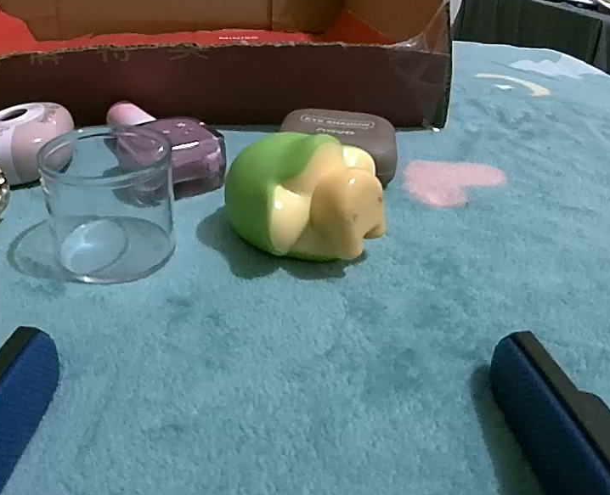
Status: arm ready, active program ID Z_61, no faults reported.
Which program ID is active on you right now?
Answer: The active program ID is Z_61.
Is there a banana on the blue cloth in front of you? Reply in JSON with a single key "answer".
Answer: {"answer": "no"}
depth from camera for the point at x=488, y=373
(in inches)
Answer: 4.5 inches.
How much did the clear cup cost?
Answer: I can't tell from the photo.
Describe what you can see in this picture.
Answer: A shiny green and pale yellow figure sits beside a clear, empty cup on a blue fuzzy cloth, with some small pink, purple and brown items and an open cardboard box behind them.
Is the cardboard box at x=138, y=92 farther from the camera than the point at x=499, y=419?
Answer: Yes.
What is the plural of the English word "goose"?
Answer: Geese
